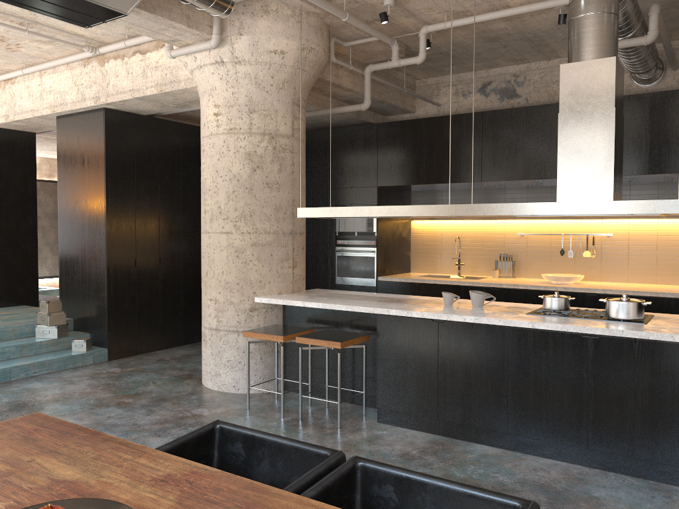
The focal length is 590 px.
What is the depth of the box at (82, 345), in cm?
694.6
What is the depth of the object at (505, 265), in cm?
788.5
